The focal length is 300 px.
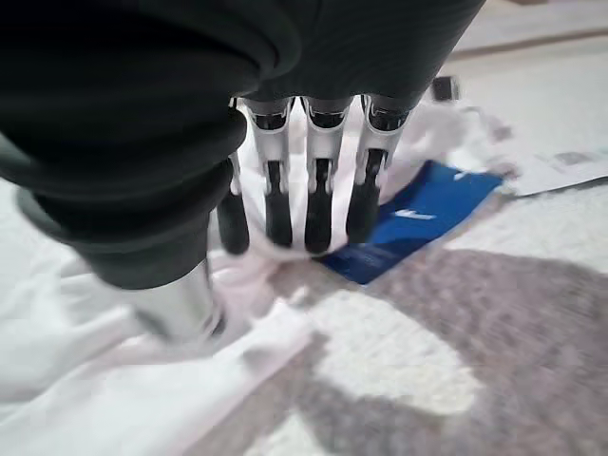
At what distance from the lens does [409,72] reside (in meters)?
0.081

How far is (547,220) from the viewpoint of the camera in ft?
0.660

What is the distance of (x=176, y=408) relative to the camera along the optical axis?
0.140 meters

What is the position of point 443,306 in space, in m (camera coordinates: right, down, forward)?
(0.083, 0.035, 0.164)

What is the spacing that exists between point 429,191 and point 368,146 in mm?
141

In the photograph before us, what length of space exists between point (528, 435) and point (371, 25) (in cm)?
14.6

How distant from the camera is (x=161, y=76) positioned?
4.5 centimetres

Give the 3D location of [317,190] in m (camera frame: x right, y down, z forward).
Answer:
(0.014, -0.026, 0.148)

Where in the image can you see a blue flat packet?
[419,218]

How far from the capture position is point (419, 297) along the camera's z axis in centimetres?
17.2

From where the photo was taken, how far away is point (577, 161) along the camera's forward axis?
0.249 m

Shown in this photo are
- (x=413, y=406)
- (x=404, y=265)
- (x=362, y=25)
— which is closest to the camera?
(x=362, y=25)

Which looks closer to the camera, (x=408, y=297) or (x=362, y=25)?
(x=362, y=25)

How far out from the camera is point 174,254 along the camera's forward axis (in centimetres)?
7.3

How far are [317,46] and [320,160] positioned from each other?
0.225 ft

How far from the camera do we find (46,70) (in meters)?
0.040

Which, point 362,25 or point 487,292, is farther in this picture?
point 487,292

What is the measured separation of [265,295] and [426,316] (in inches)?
3.55
